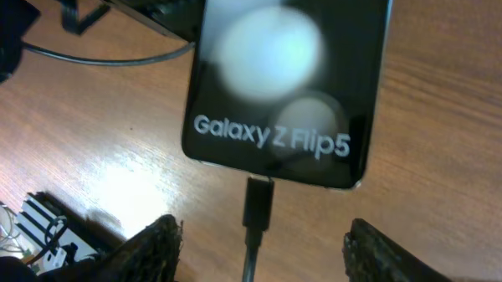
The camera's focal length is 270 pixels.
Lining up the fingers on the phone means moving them 0.8 cm to the right and 5.2 cm up.
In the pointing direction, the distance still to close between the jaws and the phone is 2.4 cm.
